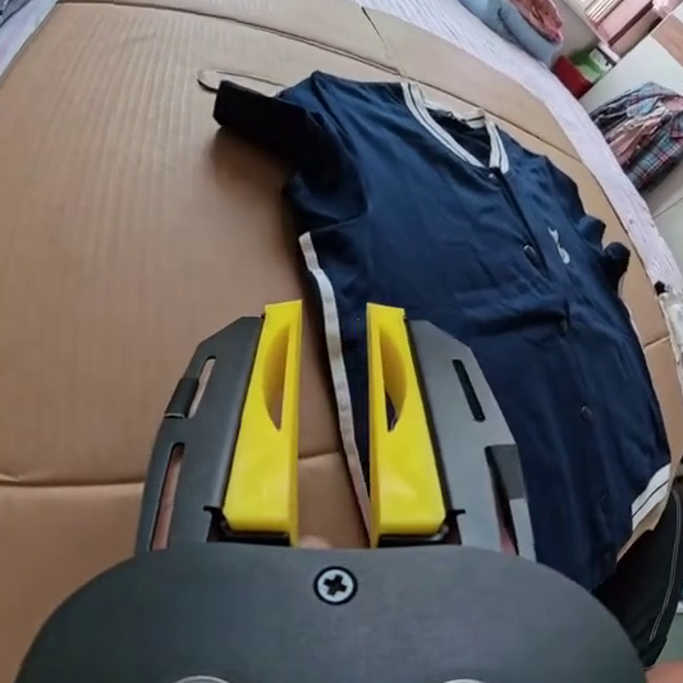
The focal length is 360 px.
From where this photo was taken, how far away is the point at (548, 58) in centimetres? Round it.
148 cm
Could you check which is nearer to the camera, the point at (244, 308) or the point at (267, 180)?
The point at (244, 308)
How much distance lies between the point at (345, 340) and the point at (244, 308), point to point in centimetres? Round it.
8 cm
